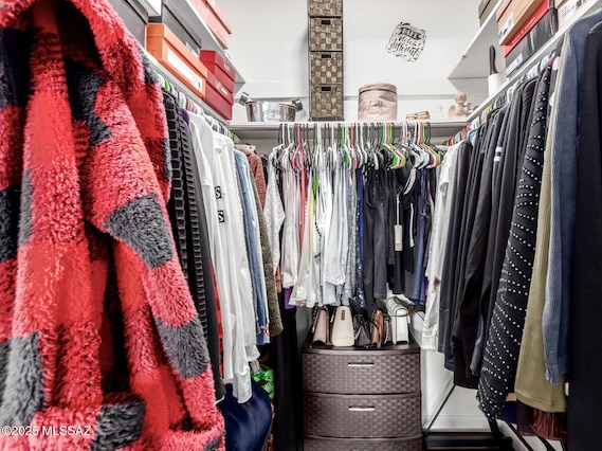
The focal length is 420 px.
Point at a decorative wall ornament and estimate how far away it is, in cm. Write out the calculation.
Position in the image: (406, 41)
Edges: (397, 56), (416, 28)
Apparent span = √((416 - 397)² + (56 - 28)²) = 34 px
Physical span ≈ 17.6 cm
Distance = focal length · physical span / apparent span = 420 · 17.6 / 34 = 217.4 cm
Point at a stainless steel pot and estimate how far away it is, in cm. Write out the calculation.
Position in the image: (270, 110)
Edges: (240, 103), (302, 109)
Apparent span = √((302 - 240)² + (109 - 103)²) = 62 px
Physical span ≈ 27.8 cm
Distance = focal length · physical span / apparent span = 420 · 27.8 / 62 = 188.3 cm
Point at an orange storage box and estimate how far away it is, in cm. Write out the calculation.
Position in the image: (176, 57)
Edges: (148, 24), (205, 92)
Apparent span = √((205 - 148)² + (92 - 24)²) = 89 px
Physical span ≈ 27.8 cm
Distance = focal length · physical span / apparent span = 420 · 27.8 / 89 = 131.2 cm
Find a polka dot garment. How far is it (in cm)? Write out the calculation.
Position in the image: (515, 270)
Edges: (490, 416), (547, 70)
Apparent span = √((547 - 490)² + (416 - 70)²) = 351 px
Physical span ≈ 76.2 cm
Distance = focal length · physical span / apparent span = 420 · 76.2 / 351 = 91.2 cm
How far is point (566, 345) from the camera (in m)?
0.820
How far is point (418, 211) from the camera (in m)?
1.694
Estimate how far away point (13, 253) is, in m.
0.593
